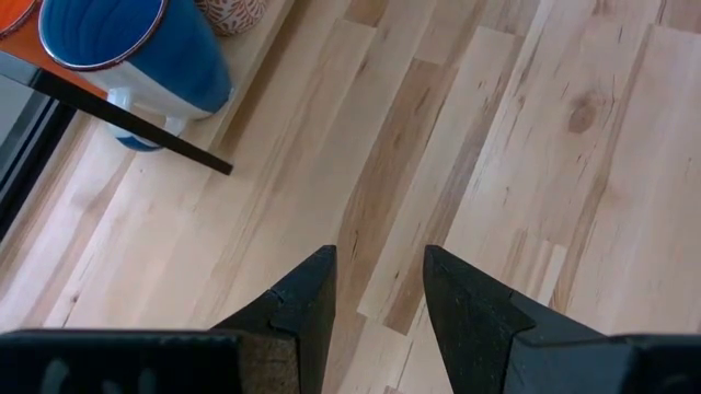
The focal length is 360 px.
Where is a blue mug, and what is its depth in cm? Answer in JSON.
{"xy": [137, 44], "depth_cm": 19.6}
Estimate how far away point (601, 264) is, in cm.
26.7
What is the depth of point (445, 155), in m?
0.305
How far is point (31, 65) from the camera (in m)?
0.162
